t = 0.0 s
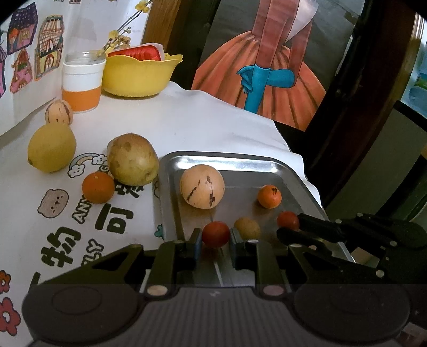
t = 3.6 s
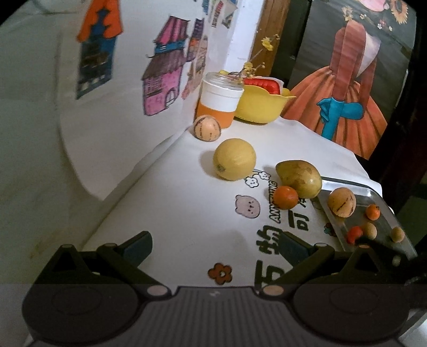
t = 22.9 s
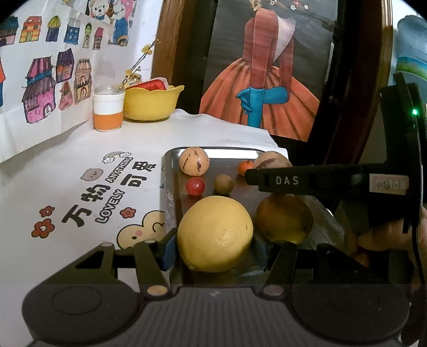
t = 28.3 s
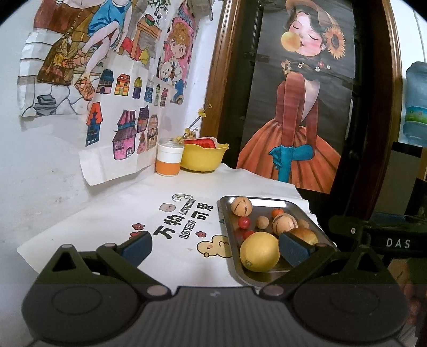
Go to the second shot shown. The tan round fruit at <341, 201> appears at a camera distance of 0.244 m.
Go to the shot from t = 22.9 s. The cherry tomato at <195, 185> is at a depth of 0.244 m.
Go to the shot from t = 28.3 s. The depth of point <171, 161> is 0.581 m.
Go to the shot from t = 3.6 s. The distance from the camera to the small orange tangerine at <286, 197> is 0.233 m.
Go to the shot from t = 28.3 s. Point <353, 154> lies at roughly 0.949 m from the camera.
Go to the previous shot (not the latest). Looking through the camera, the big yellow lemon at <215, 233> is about 0.119 m away.
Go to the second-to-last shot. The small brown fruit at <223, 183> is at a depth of 0.257 m.
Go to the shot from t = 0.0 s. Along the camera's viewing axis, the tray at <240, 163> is 0.277 m out.
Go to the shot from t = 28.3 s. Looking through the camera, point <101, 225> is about 0.285 m away.
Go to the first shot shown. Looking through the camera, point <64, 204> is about 0.150 m away.
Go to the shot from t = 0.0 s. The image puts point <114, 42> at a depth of 0.267 m.
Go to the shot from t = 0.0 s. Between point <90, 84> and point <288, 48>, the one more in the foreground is point <90, 84>.
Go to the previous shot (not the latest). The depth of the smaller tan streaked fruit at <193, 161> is 0.280 m.
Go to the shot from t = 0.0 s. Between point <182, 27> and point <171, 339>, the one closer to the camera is point <171, 339>.
